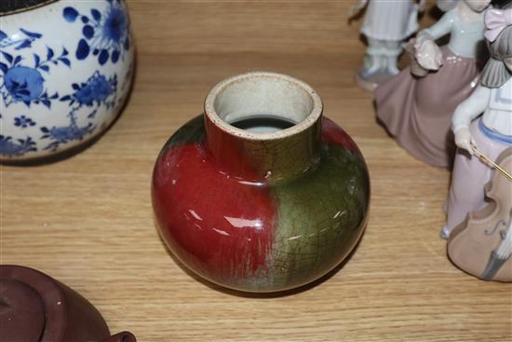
Input: Could a parallel gripper set to 40 mm close around the vase neck? (yes/no)
Output: No.
Input: To grasp the figurine skirt seen at <426, 107>, what opening width is needed in mm?
Output: 75
Input: Which is closer to where the photo was taken from, the vase neck or the figurine skirt seen at <426, 107>?
Output: vase neck
